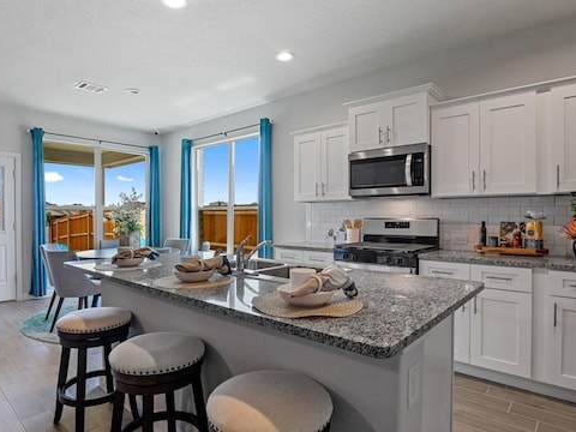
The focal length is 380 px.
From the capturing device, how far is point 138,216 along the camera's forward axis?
6.33 meters

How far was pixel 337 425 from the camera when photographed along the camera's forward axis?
1.30 m

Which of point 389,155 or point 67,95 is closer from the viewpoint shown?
point 389,155

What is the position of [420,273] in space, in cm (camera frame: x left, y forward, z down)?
(-108, 312, 47)

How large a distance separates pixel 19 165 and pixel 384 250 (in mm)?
5318

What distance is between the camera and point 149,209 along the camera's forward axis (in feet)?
22.6

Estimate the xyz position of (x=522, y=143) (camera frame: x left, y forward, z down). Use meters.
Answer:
(-1.81, 2.99, -0.56)

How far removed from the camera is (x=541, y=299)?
8.65 ft

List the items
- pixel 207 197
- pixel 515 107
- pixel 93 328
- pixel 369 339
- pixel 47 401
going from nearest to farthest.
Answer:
pixel 369 339
pixel 93 328
pixel 47 401
pixel 515 107
pixel 207 197

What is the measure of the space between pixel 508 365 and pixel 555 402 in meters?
0.33

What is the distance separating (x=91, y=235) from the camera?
6.31 meters

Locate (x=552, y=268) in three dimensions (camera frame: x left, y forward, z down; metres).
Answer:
(-1.77, 2.59, 0.35)

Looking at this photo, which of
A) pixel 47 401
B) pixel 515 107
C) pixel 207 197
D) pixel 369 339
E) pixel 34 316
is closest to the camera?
pixel 369 339

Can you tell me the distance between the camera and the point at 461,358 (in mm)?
2980

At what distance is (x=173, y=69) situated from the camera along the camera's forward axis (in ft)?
13.0

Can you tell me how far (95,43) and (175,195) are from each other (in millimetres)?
3692

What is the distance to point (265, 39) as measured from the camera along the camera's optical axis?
10.9 feet

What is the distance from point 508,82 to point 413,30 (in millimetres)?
947

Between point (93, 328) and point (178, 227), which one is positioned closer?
point (93, 328)

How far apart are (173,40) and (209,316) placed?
2613mm

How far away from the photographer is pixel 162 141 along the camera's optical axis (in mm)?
7106

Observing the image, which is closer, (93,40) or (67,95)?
(93,40)

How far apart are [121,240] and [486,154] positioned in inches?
169
